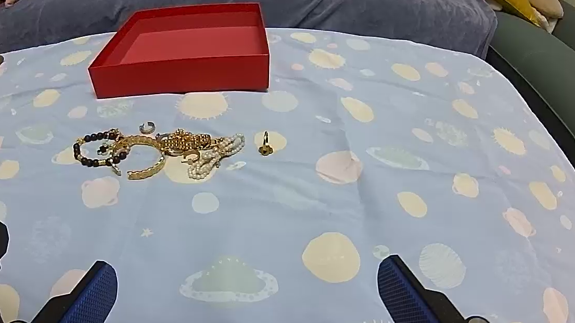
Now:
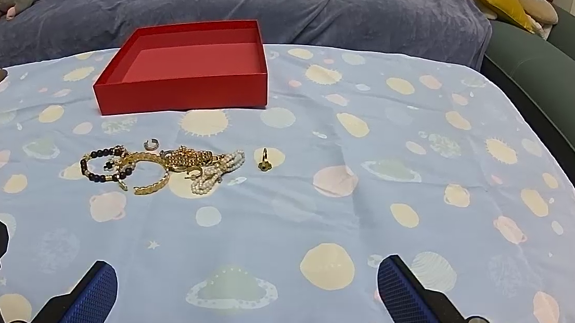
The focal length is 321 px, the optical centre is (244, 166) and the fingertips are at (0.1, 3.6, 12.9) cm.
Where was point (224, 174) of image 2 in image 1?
[222, 158]
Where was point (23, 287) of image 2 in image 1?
[12, 276]
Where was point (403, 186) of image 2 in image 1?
[409, 175]
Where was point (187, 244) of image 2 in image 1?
[182, 232]
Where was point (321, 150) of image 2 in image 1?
[324, 135]
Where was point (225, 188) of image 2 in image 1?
[223, 173]
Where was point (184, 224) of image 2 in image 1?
[180, 211]
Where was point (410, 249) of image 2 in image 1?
[417, 242]
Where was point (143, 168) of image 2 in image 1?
[138, 152]
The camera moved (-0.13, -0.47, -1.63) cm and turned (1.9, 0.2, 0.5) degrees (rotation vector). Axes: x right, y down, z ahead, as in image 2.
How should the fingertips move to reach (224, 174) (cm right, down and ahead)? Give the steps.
Match in image 1: (222, 158)
Lens distortion: small
Corrected for the turn = (222, 158) rotated by (-1.9, -0.2, -0.5) degrees = (221, 169)
Shift in y = 169 - 174 = -5 px, too small to triangulate
Depth ~ 34.5 cm
Right of the camera = (x - centre x) * depth / focal length = (224 - 244) * 34.5 / 321 = -2.1 cm
Down from the camera = (y - centre y) * depth / focal length = (174 - 166) * 34.5 / 321 = 0.9 cm
Offset = (right, down, depth) - fingertips = (-2.1, 0.9, 34.5) - (0.1, 3.6, 12.9) = (-2.2, -2.7, 21.6) cm
Between the fingers? no
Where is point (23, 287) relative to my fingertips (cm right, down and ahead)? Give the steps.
Match in image 1: (12, 276)
Lens distortion: too large to triangulate
Depth ~ 23.1 cm
Right of the camera ~ -20.6 cm
Down from the camera ~ 11.3 cm
Offset = (right, down, depth) - fingertips = (-20.6, 11.3, 23.1) - (0.1, 3.6, 12.9) = (-20.7, 7.7, 10.2) cm
Between the fingers? no
